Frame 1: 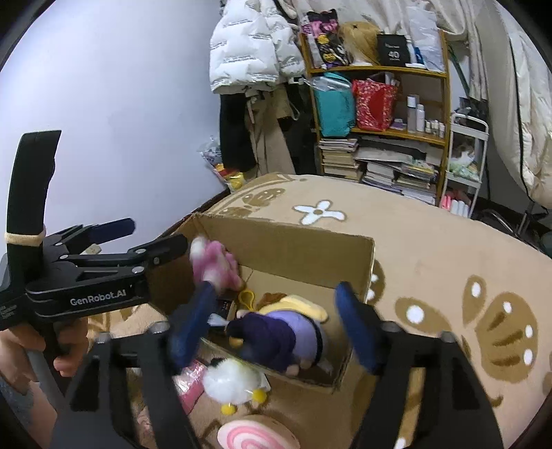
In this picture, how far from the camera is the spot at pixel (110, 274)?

approximately 96 millimeters

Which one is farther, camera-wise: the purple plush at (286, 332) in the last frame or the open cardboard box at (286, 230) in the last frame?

the open cardboard box

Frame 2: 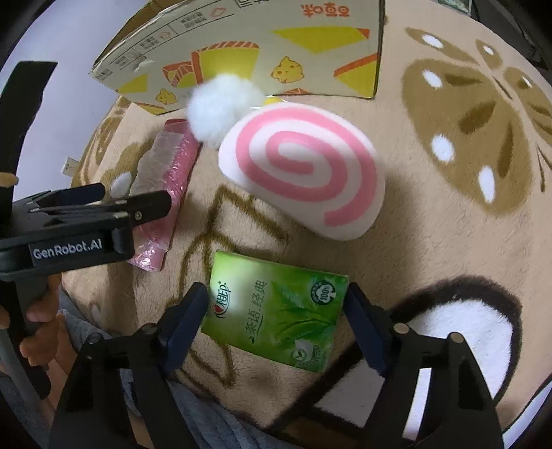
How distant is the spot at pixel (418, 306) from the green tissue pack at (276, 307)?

approximately 90 millimeters

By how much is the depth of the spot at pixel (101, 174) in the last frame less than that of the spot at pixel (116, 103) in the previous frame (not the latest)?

499 millimeters

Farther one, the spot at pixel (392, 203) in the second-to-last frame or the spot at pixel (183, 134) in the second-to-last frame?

the spot at pixel (183, 134) in the second-to-last frame

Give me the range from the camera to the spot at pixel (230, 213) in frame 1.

approximately 522 millimeters

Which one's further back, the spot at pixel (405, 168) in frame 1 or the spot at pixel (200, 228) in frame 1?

the spot at pixel (405, 168) in frame 1

